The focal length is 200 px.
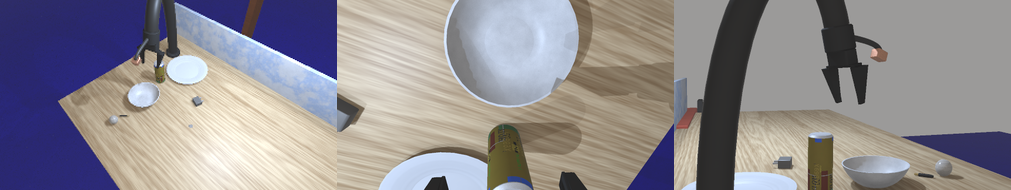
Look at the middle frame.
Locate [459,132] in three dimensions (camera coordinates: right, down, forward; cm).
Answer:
(-7.6, 6.2, 32.9)

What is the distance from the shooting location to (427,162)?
1.079 ft

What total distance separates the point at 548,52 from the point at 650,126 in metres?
0.24

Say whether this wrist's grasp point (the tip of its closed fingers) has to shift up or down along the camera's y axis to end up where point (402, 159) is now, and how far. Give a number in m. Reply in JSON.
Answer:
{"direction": "down", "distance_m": 0.057}

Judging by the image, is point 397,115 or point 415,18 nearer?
point 415,18

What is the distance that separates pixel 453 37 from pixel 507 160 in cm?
16.4

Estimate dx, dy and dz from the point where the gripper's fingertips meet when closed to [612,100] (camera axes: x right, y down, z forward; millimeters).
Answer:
(178, -44, 204)

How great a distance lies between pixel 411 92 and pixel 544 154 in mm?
245

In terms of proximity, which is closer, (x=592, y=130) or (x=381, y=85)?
(x=381, y=85)

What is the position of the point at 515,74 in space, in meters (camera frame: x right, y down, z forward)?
(0.015, -0.030, 0.294)

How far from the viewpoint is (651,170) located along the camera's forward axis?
4.846 feet

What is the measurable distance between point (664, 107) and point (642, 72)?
8.3 centimetres

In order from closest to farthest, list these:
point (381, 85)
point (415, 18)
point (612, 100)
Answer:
point (415, 18)
point (381, 85)
point (612, 100)

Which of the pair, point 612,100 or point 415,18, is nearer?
point 415,18

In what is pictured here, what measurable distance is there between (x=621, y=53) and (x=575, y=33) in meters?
0.11

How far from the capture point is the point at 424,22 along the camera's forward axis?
268mm

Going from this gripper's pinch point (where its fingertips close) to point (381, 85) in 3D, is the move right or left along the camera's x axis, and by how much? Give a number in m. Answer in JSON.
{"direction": "left", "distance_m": 0.180}

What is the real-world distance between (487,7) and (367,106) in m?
0.23

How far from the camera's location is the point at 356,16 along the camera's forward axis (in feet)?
0.85

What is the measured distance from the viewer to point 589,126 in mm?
343

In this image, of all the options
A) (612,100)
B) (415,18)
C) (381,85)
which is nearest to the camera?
(415,18)

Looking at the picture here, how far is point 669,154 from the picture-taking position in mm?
1434

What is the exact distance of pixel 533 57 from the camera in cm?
29.0

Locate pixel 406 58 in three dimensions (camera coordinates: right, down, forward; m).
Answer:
(-0.140, -0.053, 0.282)

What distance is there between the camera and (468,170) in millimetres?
343

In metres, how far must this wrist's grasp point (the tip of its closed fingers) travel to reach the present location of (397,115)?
0.25

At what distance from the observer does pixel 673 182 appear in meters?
1.53
